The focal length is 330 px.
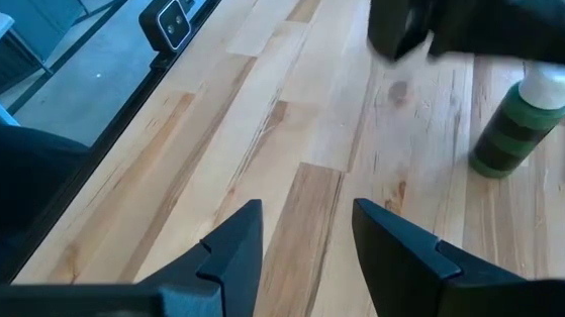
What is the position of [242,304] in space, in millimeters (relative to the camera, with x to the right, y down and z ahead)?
(-9, 32, 72)

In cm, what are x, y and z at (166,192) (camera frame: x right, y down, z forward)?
(-10.0, 2.9, 28.2)

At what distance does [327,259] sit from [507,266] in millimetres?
120

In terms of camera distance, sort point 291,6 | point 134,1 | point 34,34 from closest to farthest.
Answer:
point 291,6 < point 34,34 < point 134,1

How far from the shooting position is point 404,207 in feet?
0.821

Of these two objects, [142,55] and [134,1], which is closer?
[142,55]

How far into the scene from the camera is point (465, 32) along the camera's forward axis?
0.147 metres

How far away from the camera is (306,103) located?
0.320m

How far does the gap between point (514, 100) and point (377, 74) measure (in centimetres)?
14.5

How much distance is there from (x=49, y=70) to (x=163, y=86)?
5.934ft

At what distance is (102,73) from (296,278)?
178.4 cm

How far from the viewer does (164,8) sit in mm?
346

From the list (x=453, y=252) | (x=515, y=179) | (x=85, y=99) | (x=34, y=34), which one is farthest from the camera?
(x=34, y=34)

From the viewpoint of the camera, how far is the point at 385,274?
8.0cm

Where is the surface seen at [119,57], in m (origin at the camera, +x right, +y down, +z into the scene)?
(-0.863, -0.539, 1.714)

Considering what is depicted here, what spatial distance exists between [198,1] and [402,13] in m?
0.351

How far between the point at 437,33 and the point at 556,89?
0.293 feet

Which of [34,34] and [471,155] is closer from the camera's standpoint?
[471,155]

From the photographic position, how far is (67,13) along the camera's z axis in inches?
74.05

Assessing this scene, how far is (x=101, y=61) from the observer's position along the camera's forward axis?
5.626 feet

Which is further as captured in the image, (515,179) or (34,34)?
(34,34)

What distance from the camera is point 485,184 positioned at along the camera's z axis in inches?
9.96

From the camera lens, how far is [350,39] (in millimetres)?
365
